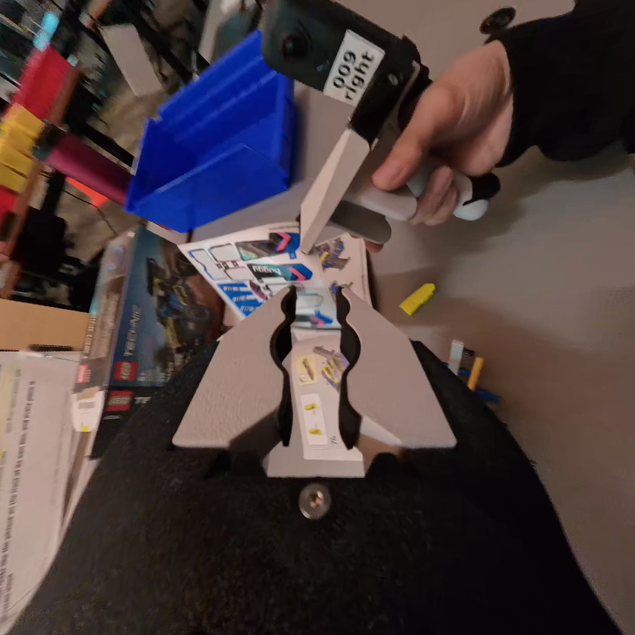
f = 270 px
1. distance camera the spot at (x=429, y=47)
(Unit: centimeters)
Looks like 35.6 cm.
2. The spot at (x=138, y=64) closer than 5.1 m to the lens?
yes
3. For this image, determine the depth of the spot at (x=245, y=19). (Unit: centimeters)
69.0 cm.
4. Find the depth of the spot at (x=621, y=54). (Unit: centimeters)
Close to 15.9 cm.
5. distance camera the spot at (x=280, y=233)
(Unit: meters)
It's about 0.139 m away.
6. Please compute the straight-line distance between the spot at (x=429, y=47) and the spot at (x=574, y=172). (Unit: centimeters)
Roughly 27.0 cm in a straight line.
